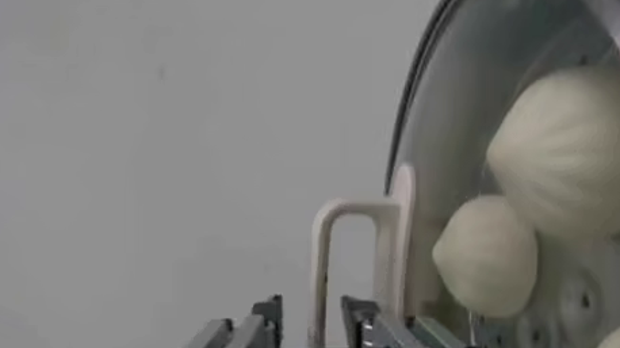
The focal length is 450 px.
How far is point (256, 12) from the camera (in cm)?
49.5
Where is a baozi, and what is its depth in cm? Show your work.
Location: (485, 249)
Endpoints: (452, 218), (527, 301)
Span in the image = √((527 - 452)² + (301 - 218)²) = 112 px
Actual span ≈ 6.4 cm
Depth = focal length · actual span / span in the image = 450 · 6.4 / 112 = 25.7 cm
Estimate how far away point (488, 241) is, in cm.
25.9
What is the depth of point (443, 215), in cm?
32.1
